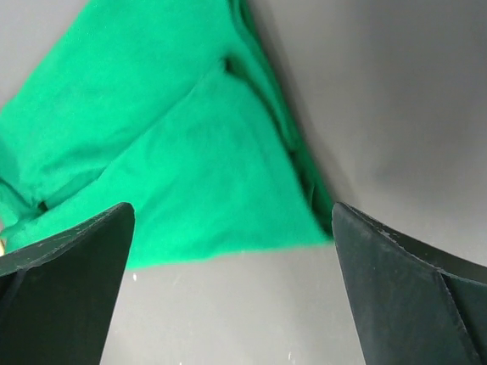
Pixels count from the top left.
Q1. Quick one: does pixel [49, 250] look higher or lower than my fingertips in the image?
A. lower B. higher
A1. A

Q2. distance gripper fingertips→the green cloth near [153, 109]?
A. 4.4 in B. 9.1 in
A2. A

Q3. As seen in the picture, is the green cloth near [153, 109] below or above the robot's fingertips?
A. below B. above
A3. B

